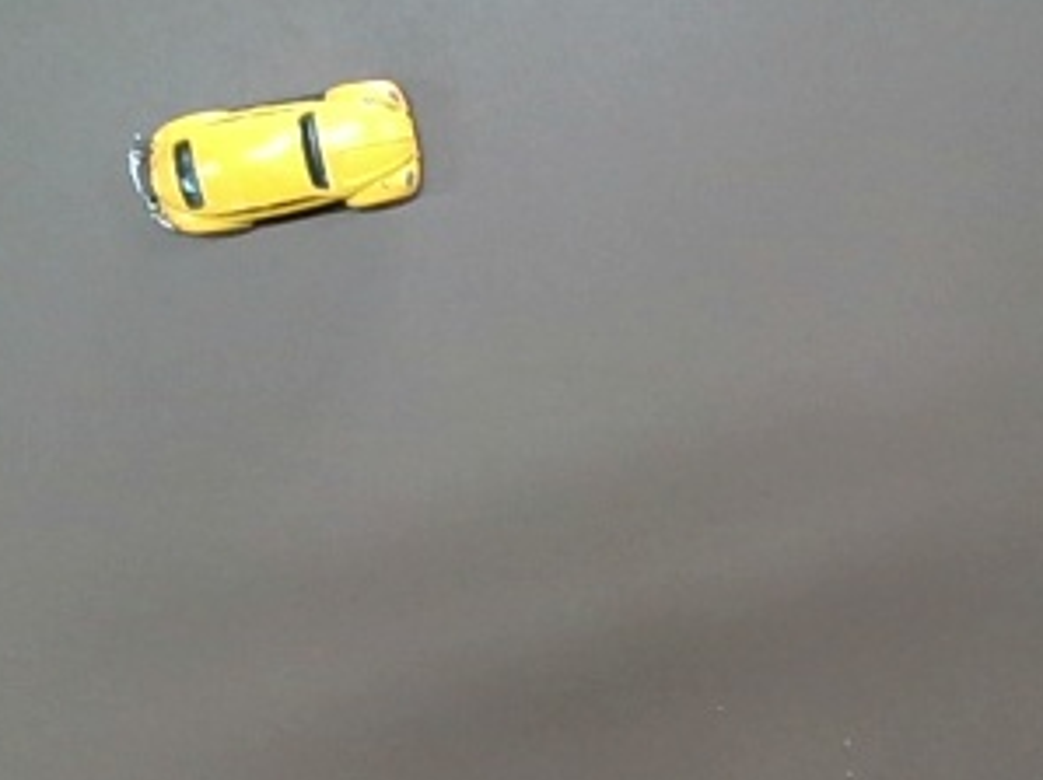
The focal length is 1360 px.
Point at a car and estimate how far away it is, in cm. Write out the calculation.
Location: (278, 159)
Opposite edges: (139, 190), (417, 134)
Span in the image = √((417 - 139)² + (190 - 134)²) = 284 px
Actual span ≈ 11.4 cm
Distance from the camera = focal length × actual span / span in the image = 1360 × 11.4 / 284 = 54.6 cm
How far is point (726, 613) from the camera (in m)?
0.61
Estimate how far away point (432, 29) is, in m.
0.55
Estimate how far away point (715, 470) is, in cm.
59.2
